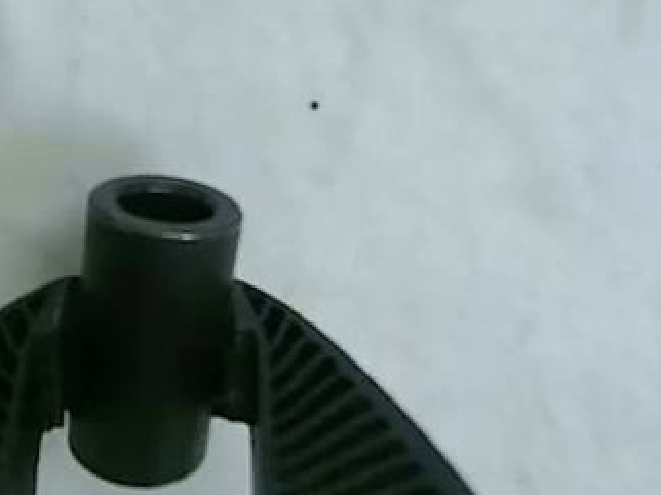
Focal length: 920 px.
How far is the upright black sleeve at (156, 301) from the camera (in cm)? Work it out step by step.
Real size ≈ 4.1 cm
Opposite edges: (143, 486), (165, 177)
Size in the image = √((165 - 143)² + (486 - 177)²) = 310 px
Distance from the camera = focal length · real size / size in the image = 920 · 4.1 / 310 = 12.2 cm
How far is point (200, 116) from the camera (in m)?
0.13
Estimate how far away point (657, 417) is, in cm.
13.6
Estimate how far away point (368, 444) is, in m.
0.10
